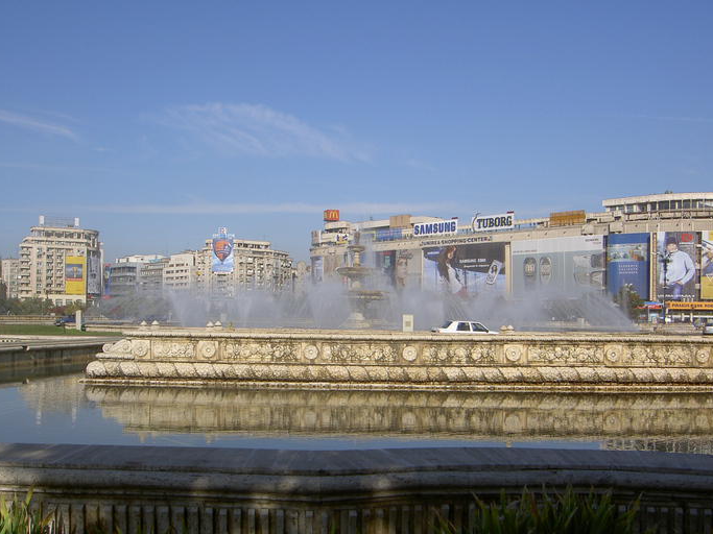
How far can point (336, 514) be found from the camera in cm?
384

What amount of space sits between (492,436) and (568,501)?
656 centimetres

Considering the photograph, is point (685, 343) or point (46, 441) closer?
point (46, 441)

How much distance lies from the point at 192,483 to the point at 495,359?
12152 mm

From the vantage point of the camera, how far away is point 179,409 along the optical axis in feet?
38.4

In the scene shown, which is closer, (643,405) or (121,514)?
(121,514)

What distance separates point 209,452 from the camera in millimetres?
4209

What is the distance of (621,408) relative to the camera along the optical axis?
13070 millimetres

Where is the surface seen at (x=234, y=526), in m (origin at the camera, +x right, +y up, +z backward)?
(-0.72, -1.54, -3.79)

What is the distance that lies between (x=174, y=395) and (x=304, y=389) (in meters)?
2.83

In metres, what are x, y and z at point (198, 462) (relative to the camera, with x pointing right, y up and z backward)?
(-0.97, -1.21, -3.93)

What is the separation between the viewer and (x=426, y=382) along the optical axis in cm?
1466

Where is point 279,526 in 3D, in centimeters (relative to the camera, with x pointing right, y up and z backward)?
(-46, -154, -380)

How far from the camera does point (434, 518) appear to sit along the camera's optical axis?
12.9ft

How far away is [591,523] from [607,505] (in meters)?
0.13

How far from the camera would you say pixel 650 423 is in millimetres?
11416

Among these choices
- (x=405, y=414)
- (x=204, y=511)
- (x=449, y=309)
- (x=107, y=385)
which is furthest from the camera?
(x=449, y=309)

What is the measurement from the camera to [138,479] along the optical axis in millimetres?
3807

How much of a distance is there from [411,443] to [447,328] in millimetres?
15349

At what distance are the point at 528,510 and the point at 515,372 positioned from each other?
1197 centimetres

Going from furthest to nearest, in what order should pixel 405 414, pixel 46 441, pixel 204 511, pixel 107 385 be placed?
pixel 107 385, pixel 405 414, pixel 46 441, pixel 204 511

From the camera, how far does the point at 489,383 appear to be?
1484 cm

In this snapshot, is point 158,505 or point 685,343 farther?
point 685,343
